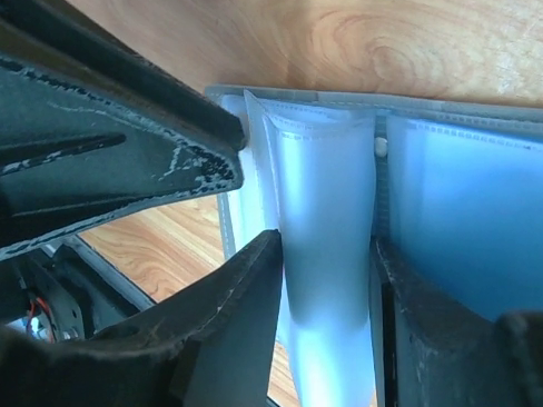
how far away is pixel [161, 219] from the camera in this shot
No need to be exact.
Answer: Estimated at 25 cm.
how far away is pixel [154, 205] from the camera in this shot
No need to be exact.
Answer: Estimated at 15 cm.
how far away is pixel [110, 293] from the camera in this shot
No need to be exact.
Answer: Estimated at 33 cm.
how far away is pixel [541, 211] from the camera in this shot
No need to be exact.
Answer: Estimated at 9 cm.
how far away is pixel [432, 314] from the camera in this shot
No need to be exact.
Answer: Estimated at 8 cm.
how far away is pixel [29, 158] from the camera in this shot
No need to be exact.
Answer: Estimated at 13 cm.
